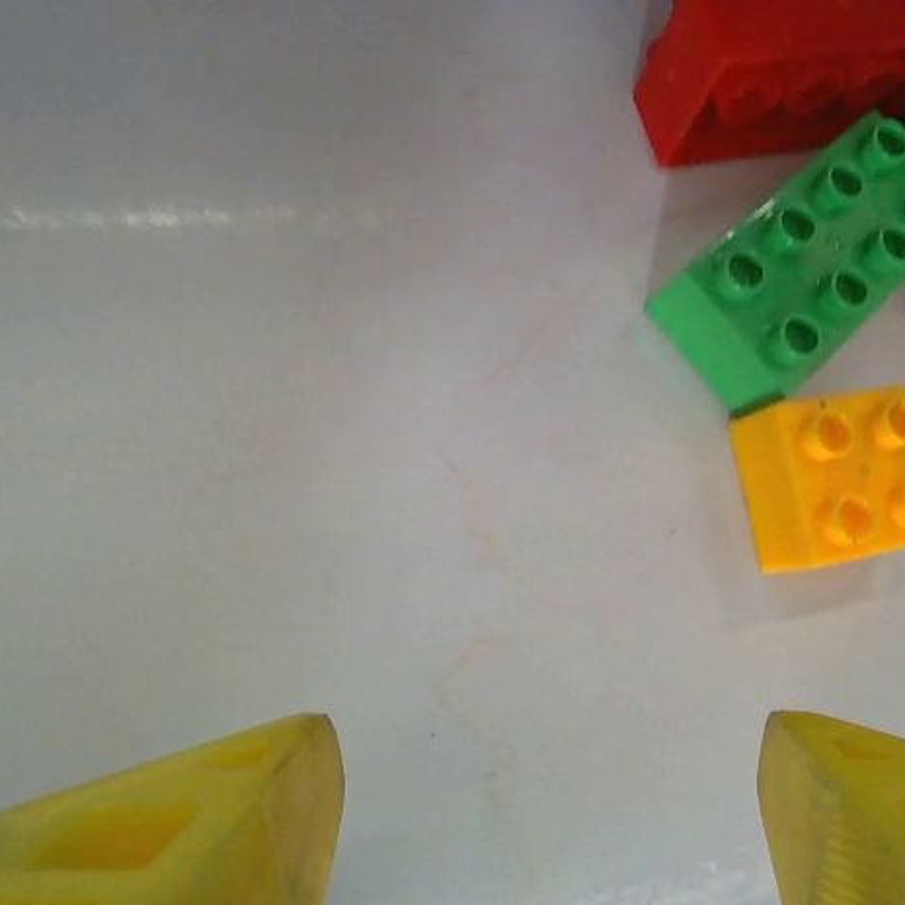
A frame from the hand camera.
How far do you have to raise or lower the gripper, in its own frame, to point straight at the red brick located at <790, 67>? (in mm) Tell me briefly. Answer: Move 78mm up.
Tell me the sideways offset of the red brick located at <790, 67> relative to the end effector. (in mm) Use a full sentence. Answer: In the left-right direction, the red brick located at <790, 67> is displaced from the claw by 46mm right.
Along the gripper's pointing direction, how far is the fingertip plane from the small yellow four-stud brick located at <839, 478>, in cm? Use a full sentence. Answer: The approach depth from the fingertips to the small yellow four-stud brick located at <839, 478> is about 5.9cm.
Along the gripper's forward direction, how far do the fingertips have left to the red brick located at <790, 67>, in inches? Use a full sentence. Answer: Counting only the direction the gripper points, the red brick located at <790, 67> is ahead of the jaw tips by 3.7in.
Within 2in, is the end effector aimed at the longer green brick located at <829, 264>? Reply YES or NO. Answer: NO
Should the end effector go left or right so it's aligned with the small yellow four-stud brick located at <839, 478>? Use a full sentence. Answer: Aligning the TCP with the small yellow four-stud brick located at <839, 478> requires a shift to the right.
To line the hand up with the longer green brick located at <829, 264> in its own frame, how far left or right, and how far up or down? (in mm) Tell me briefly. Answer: Move the gripper 56mm right and 43mm up.
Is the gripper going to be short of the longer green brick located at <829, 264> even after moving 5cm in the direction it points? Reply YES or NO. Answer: YES
